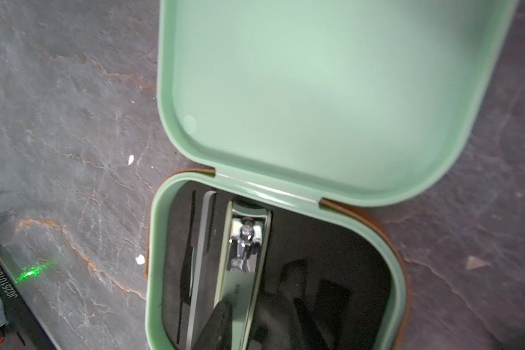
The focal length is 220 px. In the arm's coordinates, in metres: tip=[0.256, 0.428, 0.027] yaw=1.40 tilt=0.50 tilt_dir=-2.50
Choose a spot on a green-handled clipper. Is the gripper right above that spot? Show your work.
Green-handled clipper: pixel (244, 260)
Going straight down, the gripper lands at: (264, 315)
Gap right in the image ≈ -0.007 m
Gap up in the image ≈ 0.024 m
Image right, in the arm's axes = (cos(yaw), sin(yaw)) = (cos(1.40), sin(1.40)) = (0.170, 0.985)
Image up, in the arm's axes = (-sin(yaw), cos(yaw)) = (-0.985, 0.170)
Move = gap right × image right + gap up × image up = -0.007 × (0.170, 0.985) + 0.024 × (-0.985, 0.170) = (-0.025, -0.003) m
Goal = tip + move = (0.256, 0.428) + (-0.025, -0.003) = (0.231, 0.425) m
Distance to move = √((-0.025)² + (-0.003)²) = 0.025 m
Lined up (within 0.02 m)? 0.025 ≥ 0.02, so no
